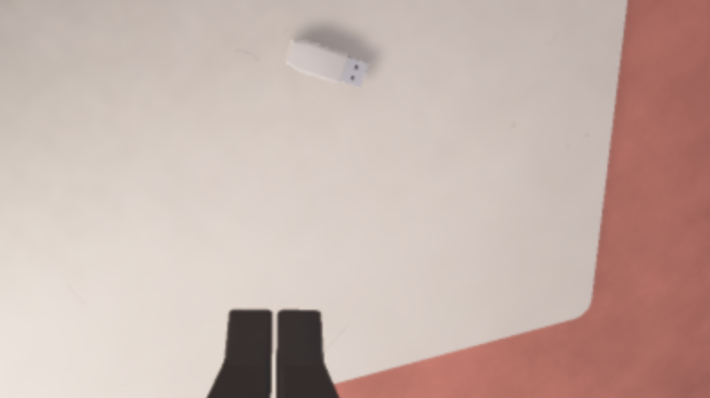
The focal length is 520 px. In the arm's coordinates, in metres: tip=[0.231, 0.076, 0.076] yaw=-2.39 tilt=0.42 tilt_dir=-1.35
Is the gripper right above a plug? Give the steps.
Plug: at (325, 62)
Spot straight below the gripper: (215, 135)
Error right in the picture: about 0.050 m
Error up in the picture: about 0.036 m
Picture right, in the arm's axes = (cos(yaw), sin(yaw)) = (cos(-2.39), sin(-2.39)) = (-0.731, -0.683)
Picture up, in the arm's axes = (-sin(yaw), cos(yaw)) = (0.683, -0.731)
Move = error right * picture right + error up * picture up = 0.050 * (-0.731, -0.683) + 0.036 * (0.683, -0.731) = (-0.012, -0.060) m
Goal = tip + move = (0.231, 0.076) + (-0.012, -0.060) = (0.219, 0.016) m
Distance to move = sqrt((-0.012)^2 + (-0.060)^2) = 0.061 m
Lined up (within 0.02 m)? 0.061 >= 0.02, so no
